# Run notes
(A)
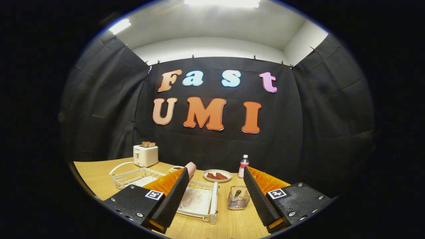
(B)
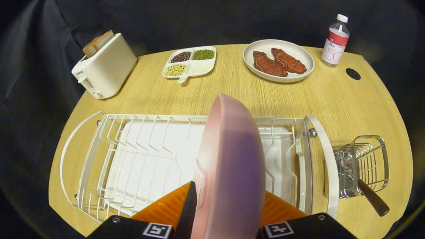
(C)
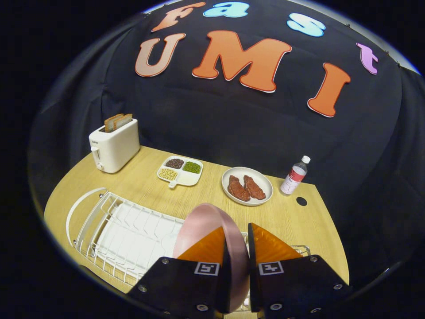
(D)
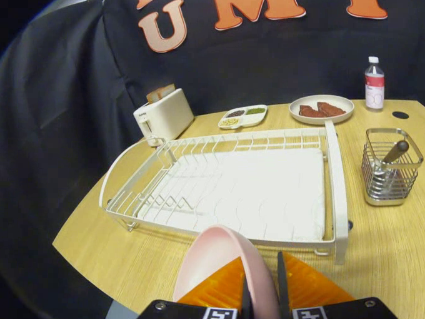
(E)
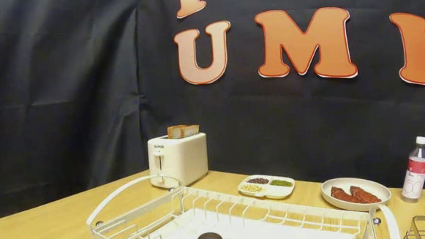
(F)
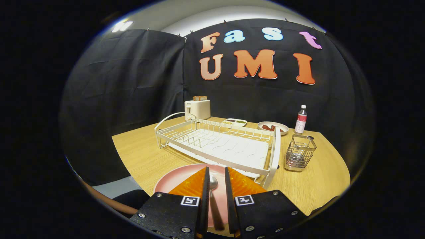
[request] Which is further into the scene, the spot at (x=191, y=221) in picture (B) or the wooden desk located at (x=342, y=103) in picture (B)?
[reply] Seen from the camera, of the spot at (x=191, y=221) in picture (B) and the wooden desk located at (x=342, y=103) in picture (B) the further one is the wooden desk located at (x=342, y=103) in picture (B).
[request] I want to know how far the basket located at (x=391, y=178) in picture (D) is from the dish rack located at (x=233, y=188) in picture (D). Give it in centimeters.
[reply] The Euclidean distance from the basket located at (x=391, y=178) in picture (D) to the dish rack located at (x=233, y=188) in picture (D) measures 26.4 centimetres.
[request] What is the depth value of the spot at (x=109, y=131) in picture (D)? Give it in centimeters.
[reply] The camera's distance to the spot at (x=109, y=131) in picture (D) comes out to 99.6 centimetres.
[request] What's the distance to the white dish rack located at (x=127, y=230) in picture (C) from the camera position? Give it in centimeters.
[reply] The scene depth at the white dish rack located at (x=127, y=230) in picture (C) is 27.7 centimetres.
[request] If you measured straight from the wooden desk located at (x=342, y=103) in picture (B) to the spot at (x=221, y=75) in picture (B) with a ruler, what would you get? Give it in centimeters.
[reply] As the crow flies, the wooden desk located at (x=342, y=103) in picture (B) to the spot at (x=221, y=75) in picture (B) is 31.0 centimetres.
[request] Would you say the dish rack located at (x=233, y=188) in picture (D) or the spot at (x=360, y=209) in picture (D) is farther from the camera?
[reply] Ranking the dish rack located at (x=233, y=188) in picture (D) and the spot at (x=360, y=209) in picture (D) by depth, the farther comes out as the dish rack located at (x=233, y=188) in picture (D).
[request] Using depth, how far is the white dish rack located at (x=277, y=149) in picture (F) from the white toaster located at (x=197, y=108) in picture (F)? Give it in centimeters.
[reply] As the crow flies, the white dish rack located at (x=277, y=149) in picture (F) to the white toaster located at (x=197, y=108) in picture (F) is 58.3 centimetres.
